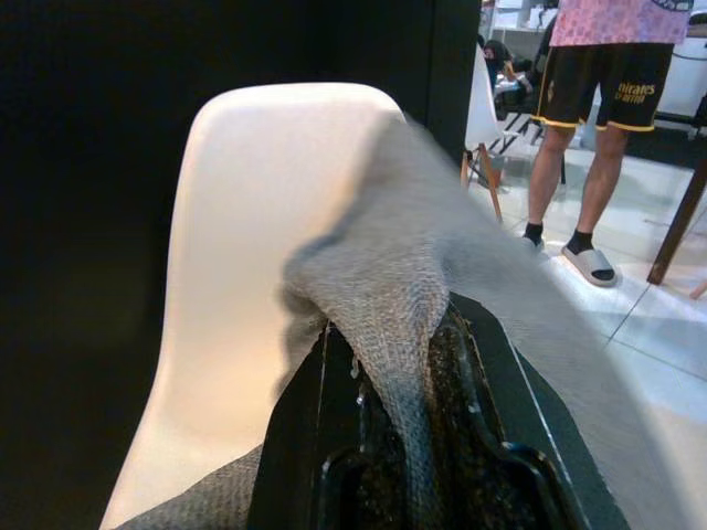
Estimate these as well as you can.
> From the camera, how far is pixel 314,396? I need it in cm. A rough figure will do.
I'd say 7 cm.
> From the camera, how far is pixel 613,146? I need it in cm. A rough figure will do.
I'd say 149 cm.
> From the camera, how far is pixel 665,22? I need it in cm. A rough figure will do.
I'd say 125 cm.
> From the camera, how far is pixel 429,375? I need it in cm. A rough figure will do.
I'd say 7 cm.
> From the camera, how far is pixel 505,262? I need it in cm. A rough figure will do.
I'd say 14 cm.
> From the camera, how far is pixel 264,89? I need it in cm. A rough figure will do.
I'd say 55 cm.
